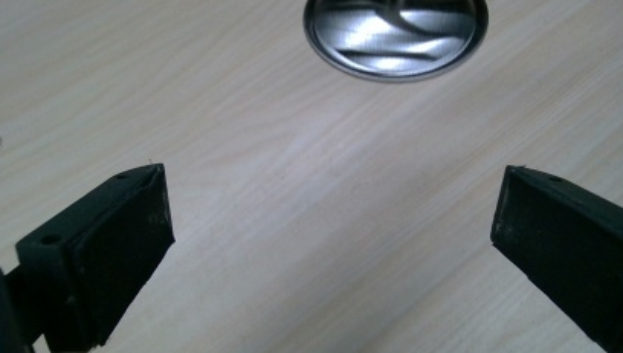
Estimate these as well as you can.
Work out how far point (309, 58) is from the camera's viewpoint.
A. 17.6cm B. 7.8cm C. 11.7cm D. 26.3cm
D.
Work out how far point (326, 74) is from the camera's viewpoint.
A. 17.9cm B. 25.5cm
B.
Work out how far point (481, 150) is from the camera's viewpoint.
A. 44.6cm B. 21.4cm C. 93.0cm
B.
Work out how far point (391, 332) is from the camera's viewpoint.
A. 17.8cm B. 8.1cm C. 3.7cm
A.
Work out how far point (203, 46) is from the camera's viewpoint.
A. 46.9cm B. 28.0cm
B.
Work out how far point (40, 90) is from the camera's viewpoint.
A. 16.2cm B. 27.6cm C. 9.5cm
B.
